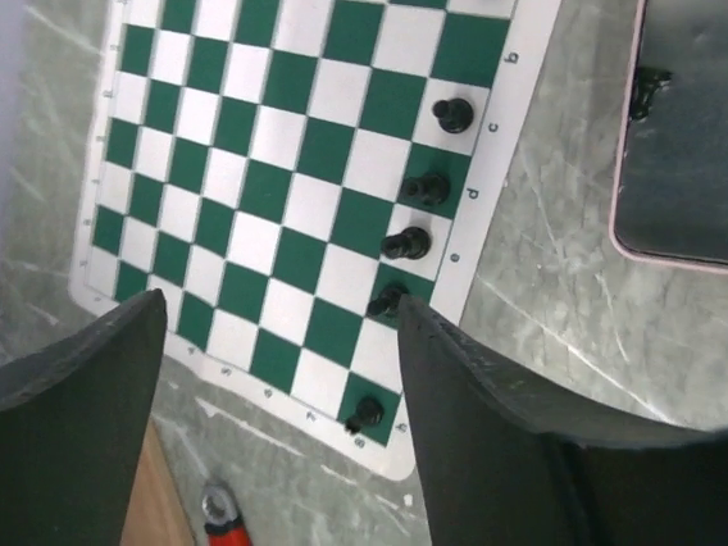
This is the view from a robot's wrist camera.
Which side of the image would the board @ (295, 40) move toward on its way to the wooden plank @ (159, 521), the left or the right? left
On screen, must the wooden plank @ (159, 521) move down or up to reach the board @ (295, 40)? up
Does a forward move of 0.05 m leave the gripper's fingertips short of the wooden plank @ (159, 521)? no
